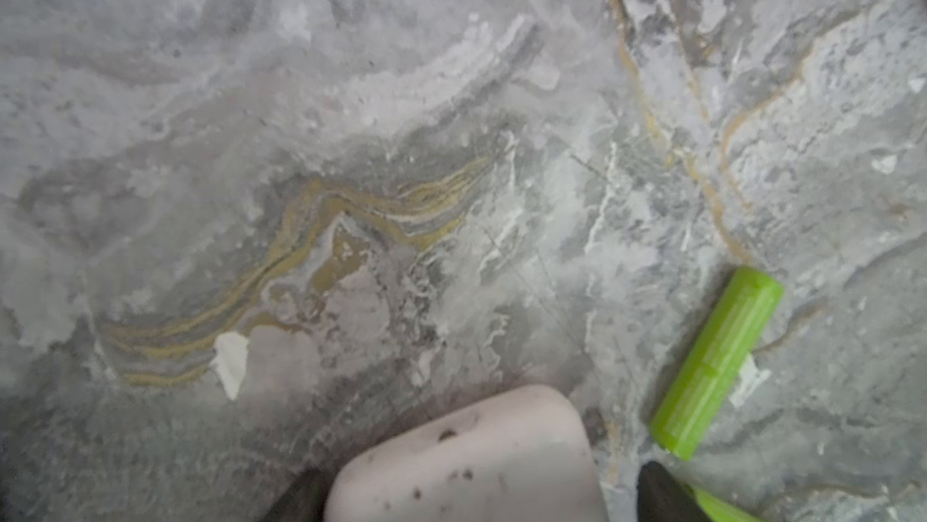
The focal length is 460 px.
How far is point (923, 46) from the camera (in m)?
0.111
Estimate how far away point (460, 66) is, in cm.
9.2
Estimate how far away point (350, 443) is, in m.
0.098
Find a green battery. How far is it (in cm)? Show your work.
Pixel: (727, 338)
Edges: (666, 449), (763, 273)
Apparent size = sqrt((763 - 666)**2 + (449 - 273)**2) = 201 px
Actual size ~ 4.3 cm
Depth = focal length * actual size / apparent size = 460 * 4.3 / 201 = 9.8 cm
